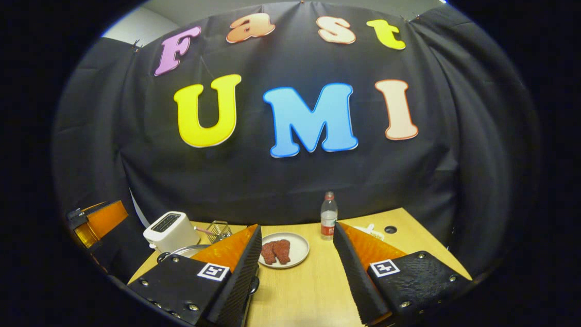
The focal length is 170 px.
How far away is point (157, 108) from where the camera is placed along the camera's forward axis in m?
0.56

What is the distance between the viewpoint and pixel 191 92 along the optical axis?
21.97 inches

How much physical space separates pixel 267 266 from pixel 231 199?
36.9cm

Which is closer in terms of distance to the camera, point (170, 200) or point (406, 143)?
point (406, 143)

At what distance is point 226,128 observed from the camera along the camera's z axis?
0.61 meters

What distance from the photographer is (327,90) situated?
1.853 ft

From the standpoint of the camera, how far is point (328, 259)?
0.47m

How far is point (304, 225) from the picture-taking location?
0.69m

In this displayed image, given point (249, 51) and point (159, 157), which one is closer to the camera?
point (249, 51)

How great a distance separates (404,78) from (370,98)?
0.779ft

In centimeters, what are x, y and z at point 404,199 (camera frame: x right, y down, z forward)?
(55.5, 20.4, 65.5)

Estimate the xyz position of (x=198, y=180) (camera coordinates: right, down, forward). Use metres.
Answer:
(-0.421, 0.092, 0.665)

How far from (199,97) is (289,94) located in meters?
0.39

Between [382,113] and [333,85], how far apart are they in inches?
9.47

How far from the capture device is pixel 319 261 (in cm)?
46.4

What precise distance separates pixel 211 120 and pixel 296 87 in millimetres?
373

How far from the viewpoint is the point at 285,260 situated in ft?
1.56

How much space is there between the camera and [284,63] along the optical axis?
0.54m

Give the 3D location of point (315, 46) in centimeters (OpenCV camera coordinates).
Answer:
(10.3, -54.6, 51.6)

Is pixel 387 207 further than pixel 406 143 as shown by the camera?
Yes

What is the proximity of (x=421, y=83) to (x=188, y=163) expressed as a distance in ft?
3.83
